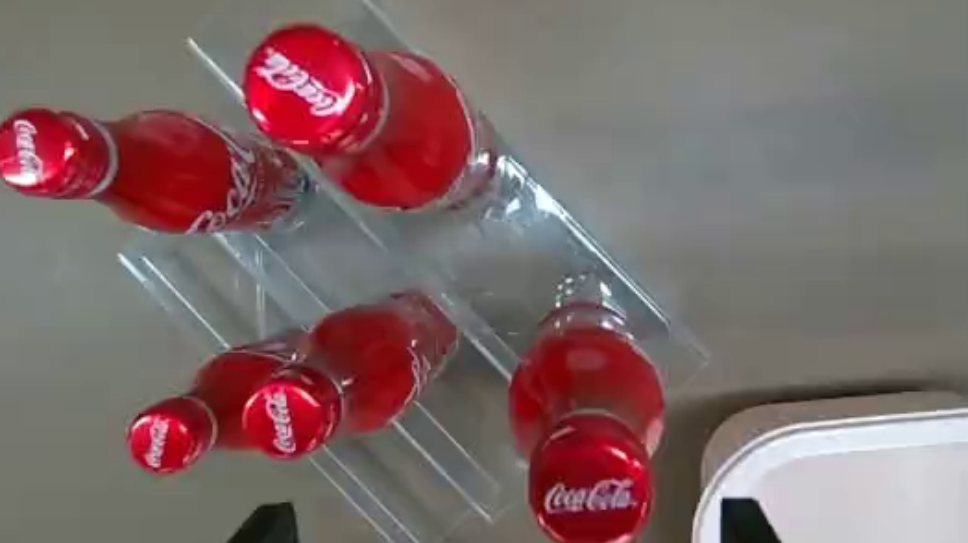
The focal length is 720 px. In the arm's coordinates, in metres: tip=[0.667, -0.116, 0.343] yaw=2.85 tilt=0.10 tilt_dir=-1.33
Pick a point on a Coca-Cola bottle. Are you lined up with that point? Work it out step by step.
Coca-Cola bottle: at (586, 425)
Where the gripper would land: (518, 496)
Error right in the image ~ 0.016 m
Error up in the image ~ 0.014 m
Image right, in the arm's axes = (cos(yaw), sin(yaw)) = (cos(2.85), sin(2.85)) = (-0.958, 0.287)
Image up, in the arm's axes = (-sin(yaw), cos(yaw)) = (-0.287, -0.958)
Move = error right * image right + error up * image up = 0.016 * (-0.958, 0.287) + 0.014 * (-0.287, -0.958) = (-0.019, -0.009) m
New position = tip + move = (0.667, -0.116) + (-0.019, -0.009) = (0.648, -0.125) m
Length of the move = sqrt((-0.019)**2 + (-0.009)**2) = 0.021 m
Lined up (within 0.02 m)? 0.021 >= 0.02, so no
